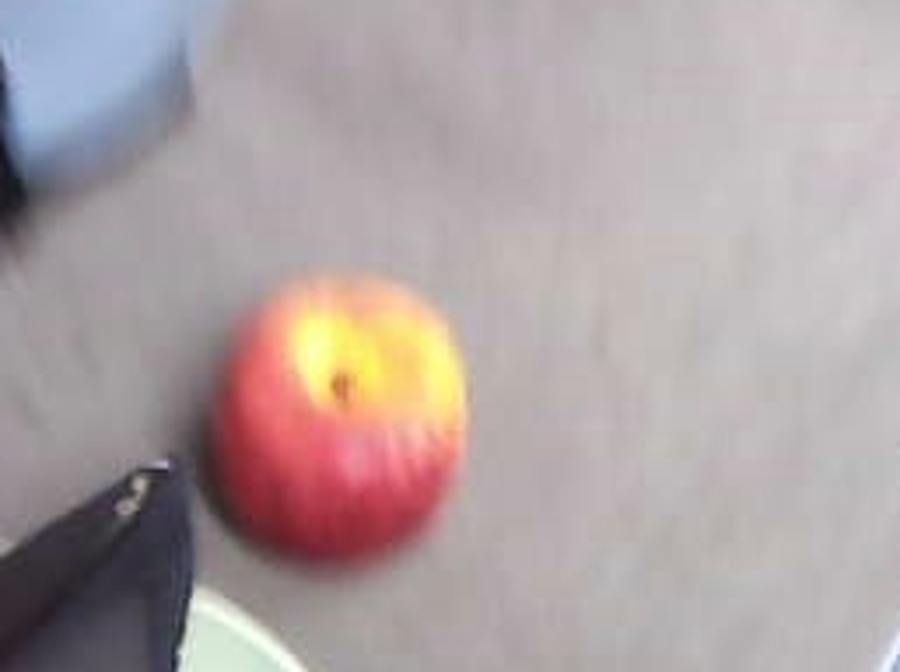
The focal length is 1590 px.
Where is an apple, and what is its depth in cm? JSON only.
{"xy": [344, 418], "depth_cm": 42.7}
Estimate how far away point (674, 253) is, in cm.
56.0
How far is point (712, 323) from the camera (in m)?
0.545
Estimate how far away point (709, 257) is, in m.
0.562
